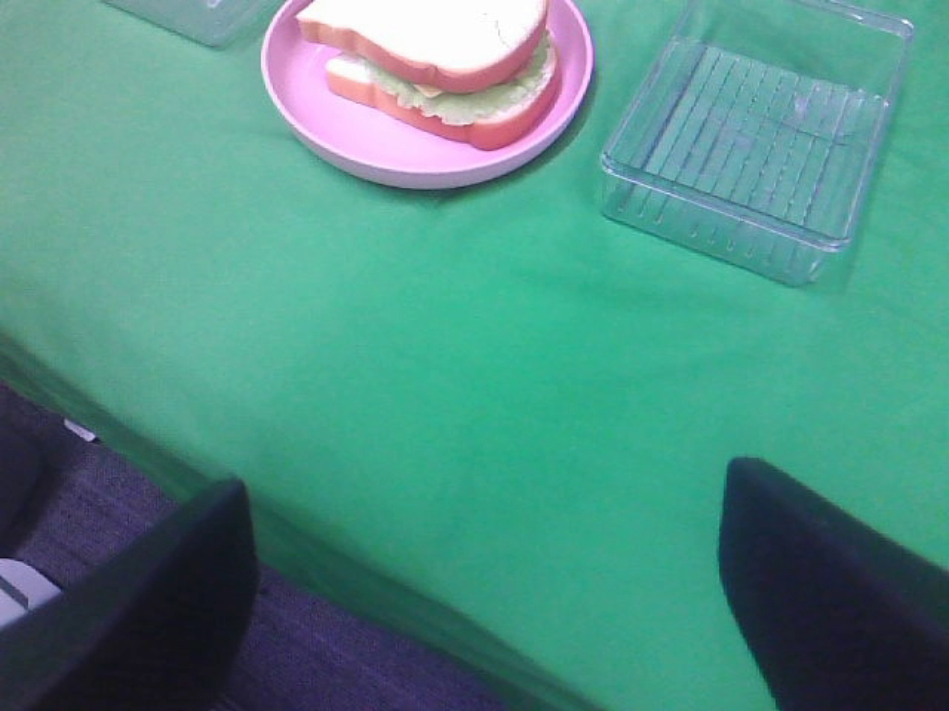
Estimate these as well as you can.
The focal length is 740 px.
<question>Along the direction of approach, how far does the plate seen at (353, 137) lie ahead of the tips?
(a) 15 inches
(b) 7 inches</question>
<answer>(a)</answer>
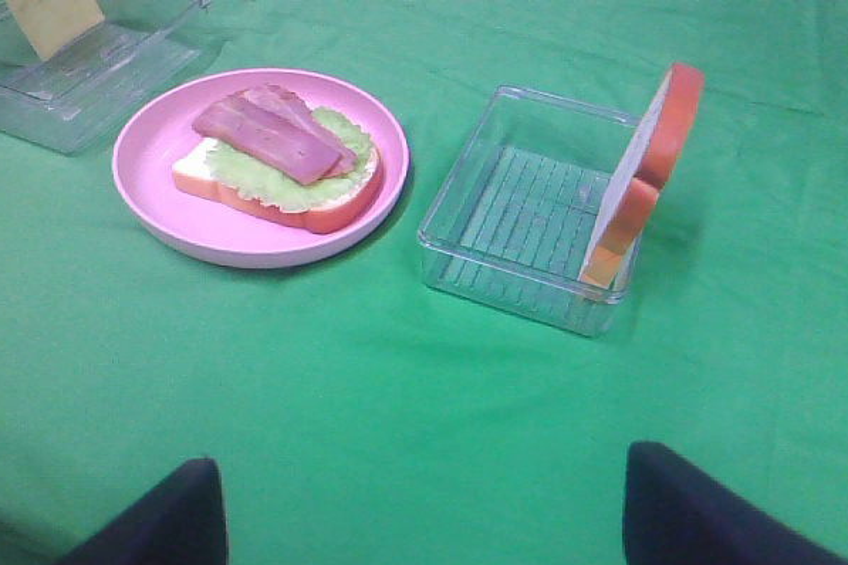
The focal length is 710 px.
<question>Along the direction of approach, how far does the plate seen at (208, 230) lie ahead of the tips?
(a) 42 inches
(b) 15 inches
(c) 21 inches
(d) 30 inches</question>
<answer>(b)</answer>
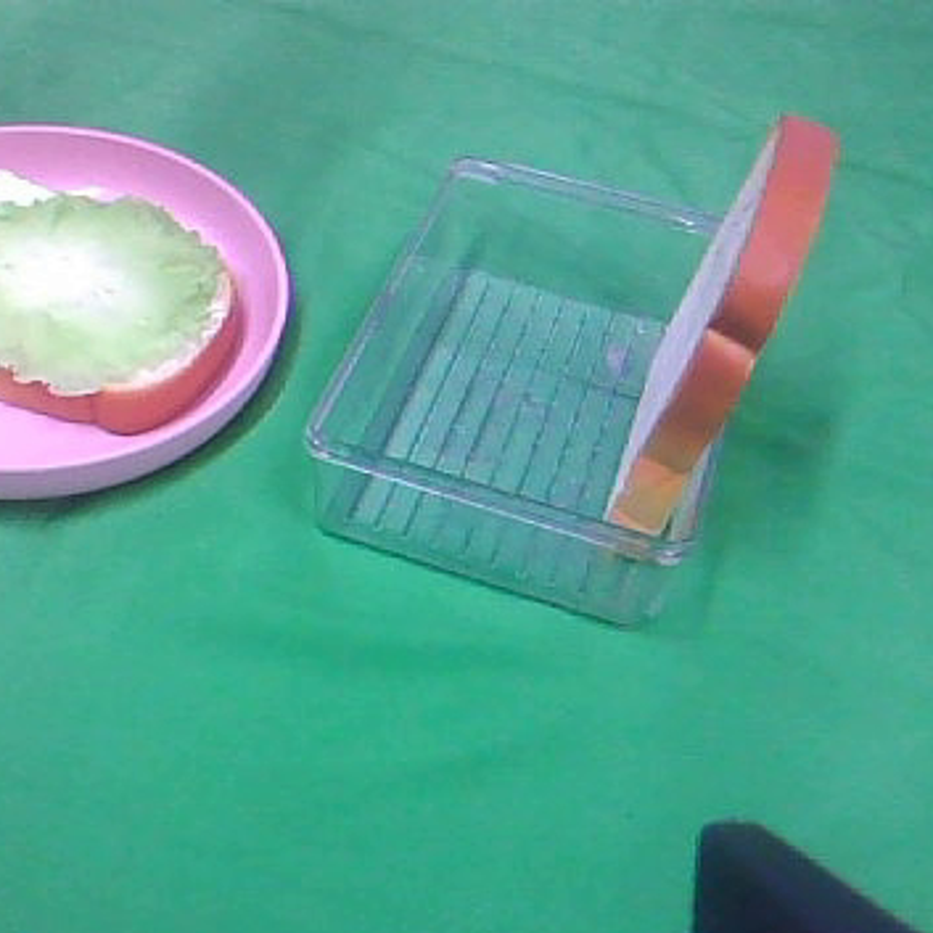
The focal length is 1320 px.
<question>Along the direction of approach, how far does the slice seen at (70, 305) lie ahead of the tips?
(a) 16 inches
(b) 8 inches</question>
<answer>(a)</answer>
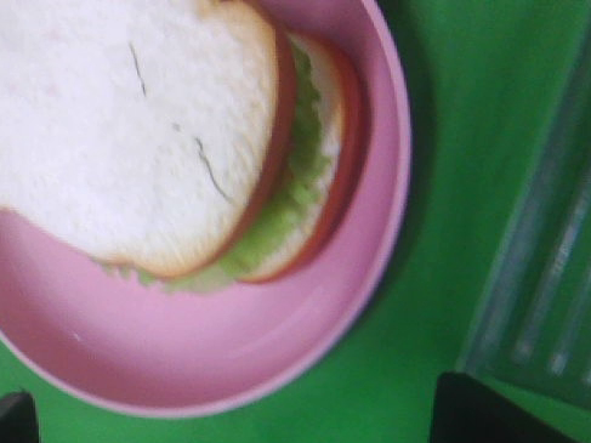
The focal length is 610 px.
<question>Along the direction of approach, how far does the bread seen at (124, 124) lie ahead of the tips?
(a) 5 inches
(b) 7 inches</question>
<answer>(a)</answer>
